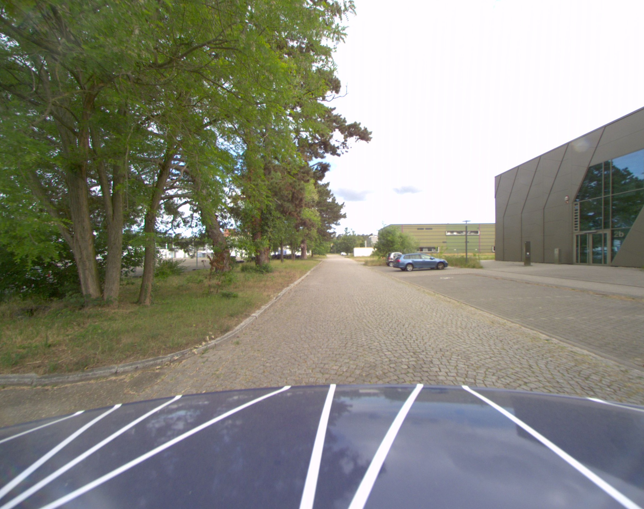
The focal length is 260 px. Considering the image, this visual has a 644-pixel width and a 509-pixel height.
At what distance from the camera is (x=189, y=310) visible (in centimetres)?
684

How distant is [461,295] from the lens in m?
9.91

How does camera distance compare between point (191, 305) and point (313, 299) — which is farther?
point (313, 299)

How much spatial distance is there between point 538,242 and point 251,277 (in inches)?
1026

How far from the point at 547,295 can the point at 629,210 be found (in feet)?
138

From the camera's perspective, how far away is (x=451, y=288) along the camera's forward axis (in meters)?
12.0

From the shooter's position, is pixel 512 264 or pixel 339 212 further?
pixel 339 212

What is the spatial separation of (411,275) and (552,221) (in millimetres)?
14665

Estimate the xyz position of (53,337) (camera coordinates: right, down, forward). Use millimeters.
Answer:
(-4708, 1466, 4757)

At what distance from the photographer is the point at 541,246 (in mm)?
22719

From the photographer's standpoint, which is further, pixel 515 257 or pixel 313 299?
pixel 515 257

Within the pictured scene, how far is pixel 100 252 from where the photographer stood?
7.40 m

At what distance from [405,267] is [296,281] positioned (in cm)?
1049

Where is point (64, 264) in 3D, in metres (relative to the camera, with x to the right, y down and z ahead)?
(-6.48, 0.26, 6.83)

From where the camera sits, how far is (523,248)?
24944 millimetres

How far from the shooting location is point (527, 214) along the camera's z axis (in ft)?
79.9

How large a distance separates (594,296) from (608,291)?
1.46m

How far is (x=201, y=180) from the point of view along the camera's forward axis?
3251mm

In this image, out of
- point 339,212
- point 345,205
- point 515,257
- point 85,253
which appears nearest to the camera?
point 85,253

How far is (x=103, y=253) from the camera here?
7.50 meters

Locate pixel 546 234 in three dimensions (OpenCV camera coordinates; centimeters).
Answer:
(2028, -177, 2220)

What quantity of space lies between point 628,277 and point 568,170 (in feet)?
39.9

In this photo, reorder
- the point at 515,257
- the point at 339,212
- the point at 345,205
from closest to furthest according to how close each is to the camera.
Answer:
1. the point at 515,257
2. the point at 339,212
3. the point at 345,205
